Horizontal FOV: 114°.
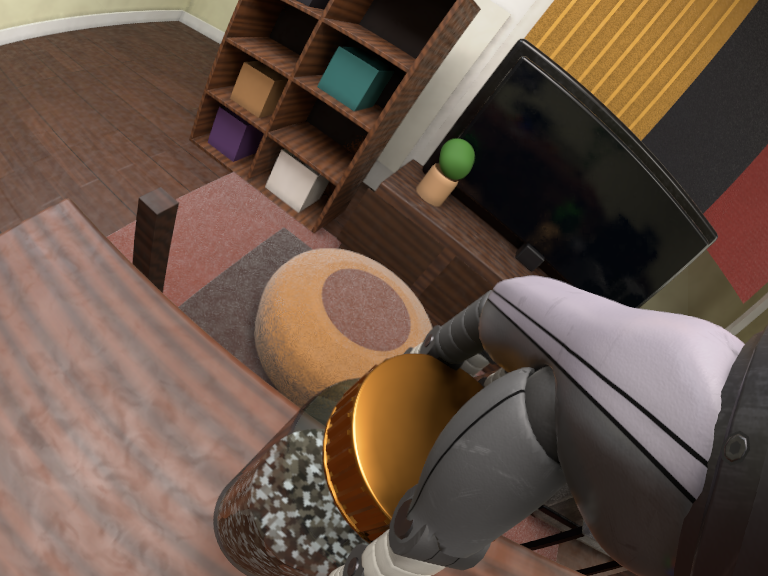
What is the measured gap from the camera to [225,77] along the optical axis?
5.769 ft

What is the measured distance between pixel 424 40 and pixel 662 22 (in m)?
1.236

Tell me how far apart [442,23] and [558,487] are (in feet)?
5.120

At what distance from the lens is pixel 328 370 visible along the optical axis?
1158 millimetres

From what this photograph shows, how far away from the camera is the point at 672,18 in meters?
1.202

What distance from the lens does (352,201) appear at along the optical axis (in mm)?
2357

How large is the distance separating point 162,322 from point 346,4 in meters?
1.591

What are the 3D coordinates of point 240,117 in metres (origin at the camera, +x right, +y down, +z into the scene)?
(-0.766, -0.910, 1.836)

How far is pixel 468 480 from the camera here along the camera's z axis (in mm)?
72

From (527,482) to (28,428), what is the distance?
491mm

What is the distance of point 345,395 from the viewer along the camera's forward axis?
0.137m

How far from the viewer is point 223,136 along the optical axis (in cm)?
189.1

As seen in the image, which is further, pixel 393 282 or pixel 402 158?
pixel 402 158

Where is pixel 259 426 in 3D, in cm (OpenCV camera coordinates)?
(-15.9, 17.7, 45.6)

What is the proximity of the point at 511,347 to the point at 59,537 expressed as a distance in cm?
45.9

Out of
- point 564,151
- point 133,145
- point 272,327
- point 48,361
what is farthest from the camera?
point 133,145

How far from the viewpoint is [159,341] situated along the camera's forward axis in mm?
450

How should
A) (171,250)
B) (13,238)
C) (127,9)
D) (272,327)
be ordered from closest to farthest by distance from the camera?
(13,238) < (272,327) < (171,250) < (127,9)

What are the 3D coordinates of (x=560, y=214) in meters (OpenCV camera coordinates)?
(0.828, -0.345, 1.669)

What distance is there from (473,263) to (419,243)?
0.828 ft

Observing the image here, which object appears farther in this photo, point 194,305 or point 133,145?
point 133,145

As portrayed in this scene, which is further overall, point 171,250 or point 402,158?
point 402,158

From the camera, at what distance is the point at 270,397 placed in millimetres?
491
